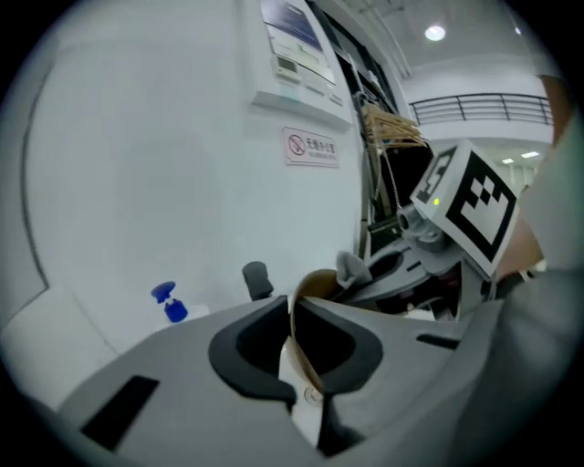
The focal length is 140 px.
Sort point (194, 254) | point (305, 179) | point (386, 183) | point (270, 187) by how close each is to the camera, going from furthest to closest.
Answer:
point (386, 183), point (305, 179), point (270, 187), point (194, 254)

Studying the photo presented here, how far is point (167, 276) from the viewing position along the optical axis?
0.705 ft

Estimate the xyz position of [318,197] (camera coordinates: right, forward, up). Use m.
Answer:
(0.091, 0.436, 0.110)

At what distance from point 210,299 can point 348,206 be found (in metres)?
0.56

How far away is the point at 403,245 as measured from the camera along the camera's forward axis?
12.2 centimetres

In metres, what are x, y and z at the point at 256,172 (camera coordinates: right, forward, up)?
(-0.081, 0.314, 0.142)

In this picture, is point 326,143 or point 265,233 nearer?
point 265,233

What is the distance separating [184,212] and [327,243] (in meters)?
0.43

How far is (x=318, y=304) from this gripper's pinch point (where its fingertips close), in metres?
0.03

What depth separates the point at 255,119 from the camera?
0.29m

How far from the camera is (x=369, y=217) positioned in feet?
1.84

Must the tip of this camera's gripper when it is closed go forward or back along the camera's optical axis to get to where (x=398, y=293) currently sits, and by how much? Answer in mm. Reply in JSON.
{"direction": "back", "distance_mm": 28}

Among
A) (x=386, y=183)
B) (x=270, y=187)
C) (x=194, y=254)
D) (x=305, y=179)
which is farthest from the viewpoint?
(x=386, y=183)

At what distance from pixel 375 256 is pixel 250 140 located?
35.3 centimetres

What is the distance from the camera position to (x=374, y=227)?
539 mm

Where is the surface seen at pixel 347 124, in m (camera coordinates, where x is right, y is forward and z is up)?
(0.233, 0.456, 0.437)

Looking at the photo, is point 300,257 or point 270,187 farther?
point 300,257

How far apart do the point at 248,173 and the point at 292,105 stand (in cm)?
25.3

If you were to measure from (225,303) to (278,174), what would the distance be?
0.35 m

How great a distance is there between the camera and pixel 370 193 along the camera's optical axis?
0.55 metres

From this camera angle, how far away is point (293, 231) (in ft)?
1.28

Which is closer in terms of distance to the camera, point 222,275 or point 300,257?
point 222,275

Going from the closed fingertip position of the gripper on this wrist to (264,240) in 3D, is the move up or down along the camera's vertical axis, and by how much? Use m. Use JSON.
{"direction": "up", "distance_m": 0.030}

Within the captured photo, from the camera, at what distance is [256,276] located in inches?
7.39

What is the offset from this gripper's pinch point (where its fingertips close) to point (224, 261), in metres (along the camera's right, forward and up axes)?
(-0.155, 0.176, -0.014)

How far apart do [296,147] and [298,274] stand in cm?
38.5

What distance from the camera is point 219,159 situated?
260mm
